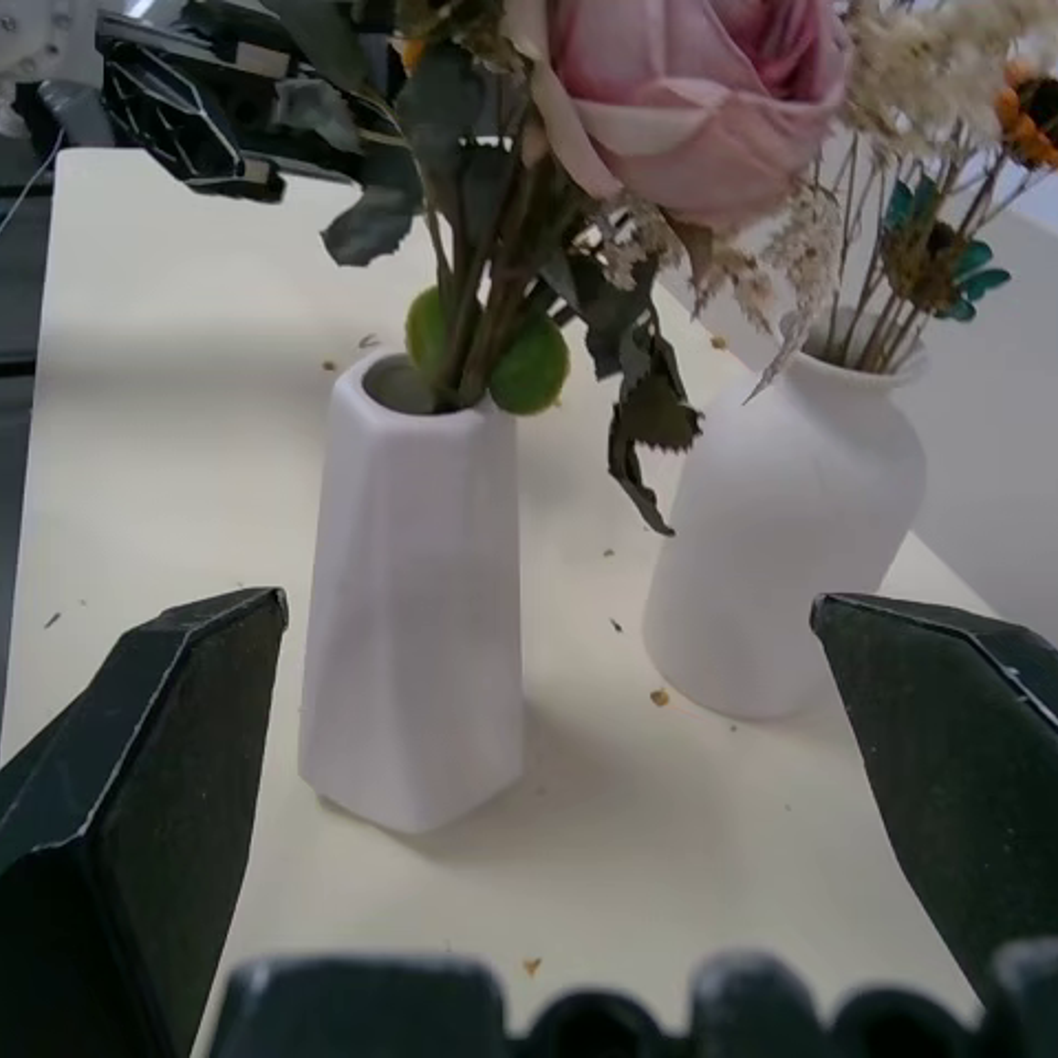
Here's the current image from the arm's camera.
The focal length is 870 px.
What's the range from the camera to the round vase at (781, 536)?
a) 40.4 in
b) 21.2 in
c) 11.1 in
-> c
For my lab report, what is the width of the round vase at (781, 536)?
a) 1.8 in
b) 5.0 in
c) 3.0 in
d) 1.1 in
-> c
